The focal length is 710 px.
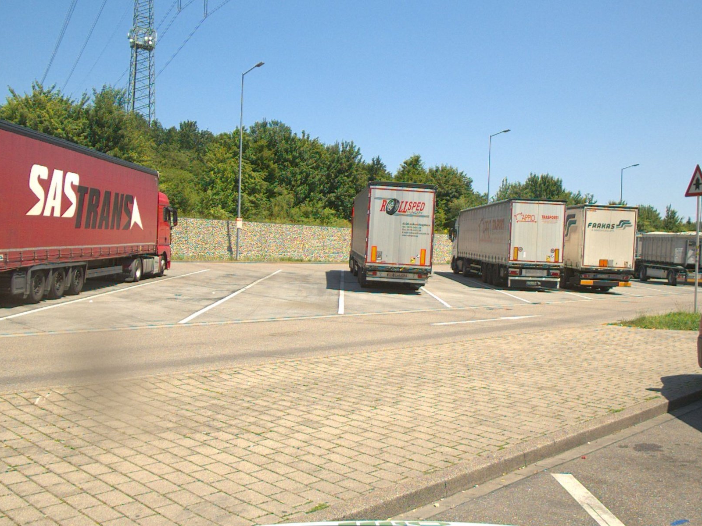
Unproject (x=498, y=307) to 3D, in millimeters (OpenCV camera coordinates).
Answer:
(4641, 1353, 22226)

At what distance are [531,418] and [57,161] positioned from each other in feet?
50.5

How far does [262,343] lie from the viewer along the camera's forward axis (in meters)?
12.0

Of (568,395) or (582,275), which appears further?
(582,275)

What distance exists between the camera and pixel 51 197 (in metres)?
18.0

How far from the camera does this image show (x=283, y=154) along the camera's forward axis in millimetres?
56572

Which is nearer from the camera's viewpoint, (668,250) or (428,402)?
(428,402)

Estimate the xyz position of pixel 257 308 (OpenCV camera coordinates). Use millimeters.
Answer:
(-2500, 1176, 19040)

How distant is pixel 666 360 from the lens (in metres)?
10.2

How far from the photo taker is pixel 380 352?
994 centimetres

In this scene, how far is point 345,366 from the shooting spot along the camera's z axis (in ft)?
29.2

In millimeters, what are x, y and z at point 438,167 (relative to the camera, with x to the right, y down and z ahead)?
(9095, -9443, 73532)

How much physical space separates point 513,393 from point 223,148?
5049 centimetres

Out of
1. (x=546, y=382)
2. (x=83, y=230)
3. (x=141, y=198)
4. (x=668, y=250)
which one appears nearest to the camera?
(x=546, y=382)

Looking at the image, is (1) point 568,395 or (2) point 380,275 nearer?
(1) point 568,395

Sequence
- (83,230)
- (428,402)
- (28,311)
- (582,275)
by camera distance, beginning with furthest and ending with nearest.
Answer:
(582,275)
(83,230)
(28,311)
(428,402)

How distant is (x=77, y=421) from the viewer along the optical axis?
577cm

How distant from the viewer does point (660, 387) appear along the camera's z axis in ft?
27.1

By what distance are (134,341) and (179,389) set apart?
17.3 feet

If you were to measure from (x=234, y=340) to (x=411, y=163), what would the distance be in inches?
2326

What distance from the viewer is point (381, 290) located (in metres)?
27.5

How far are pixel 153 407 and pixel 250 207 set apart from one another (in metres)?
46.4

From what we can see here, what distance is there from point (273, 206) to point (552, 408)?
48218 mm
